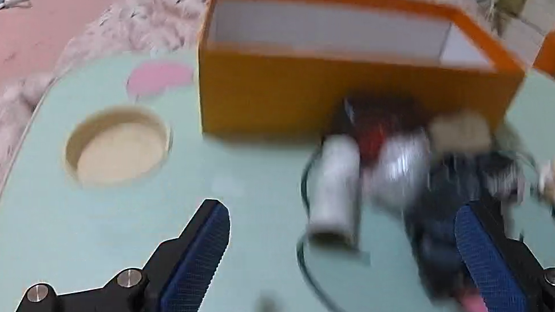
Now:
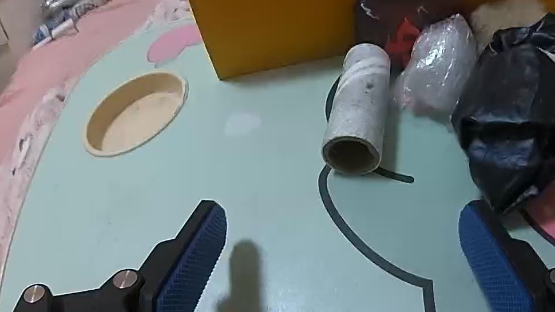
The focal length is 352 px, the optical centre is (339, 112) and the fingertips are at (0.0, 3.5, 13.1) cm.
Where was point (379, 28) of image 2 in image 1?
[355, 127]
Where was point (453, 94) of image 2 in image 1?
[409, 198]
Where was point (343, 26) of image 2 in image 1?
[323, 113]
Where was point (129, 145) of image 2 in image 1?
[109, 179]
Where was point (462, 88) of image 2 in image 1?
[416, 194]
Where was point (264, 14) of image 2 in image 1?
[260, 92]
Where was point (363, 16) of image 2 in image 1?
[345, 116]
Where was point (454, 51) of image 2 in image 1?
[415, 165]
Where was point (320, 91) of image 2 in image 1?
[296, 169]
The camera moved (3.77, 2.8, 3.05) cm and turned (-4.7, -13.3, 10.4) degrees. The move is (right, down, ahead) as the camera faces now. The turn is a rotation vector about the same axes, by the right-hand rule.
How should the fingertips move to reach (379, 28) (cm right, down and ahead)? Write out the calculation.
In image 1: (355, 127)
Lens distortion: small
Corrected for the turn = (355, 127) rotated by (4.7, 13.3, -10.4) degrees = (439, 87)
Parallax in x = 439 - 379 = 60 px
Pixels from centre = 439 - 339 = 100 px
Depth = (focal length · move right - pixels from centre · move ahead) / parallax = (352 · 3.77 - 100 · 3.05) / 60 = (1327.04 - 305) / 60 = 1022.04 / 60 = 17.0 cm
Right of the camera ≈ 2.0 cm
Down from the camera ≈ -4.2 cm
Offset = (right, down, depth) - fingertips = (2.0, -4.2, 17.0) - (0.0, 3.5, 13.1) = (2.0, -7.7, 3.9) cm
Between the fingers? no
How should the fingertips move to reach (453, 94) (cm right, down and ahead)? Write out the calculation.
In image 1: (409, 198)
Lens distortion: small
Corrected for the turn = (409, 198) rotated by (4.7, 13.3, -10.4) degrees = (511, 151)
Parallax in x = 511 - 453 = 58 px
Pixels from centre = 511 - 339 = 172 px
Depth = (focal length · move right - pixels from centre · move ahead) / parallax = (352 · 3.77 - 172 · 3.05) / 58 = (1327.04 - 524.6) / 58 = 802.44 / 58 = 13.8 cm
Right of the camera ≈ 4.7 cm
Down from the camera ≈ -0.8 cm
Offset = (right, down, depth) - fingertips = (4.7, -0.8, 13.8) - (0.0, 3.5, 13.1) = (4.7, -4.3, 0.7) cm
Between the fingers? no
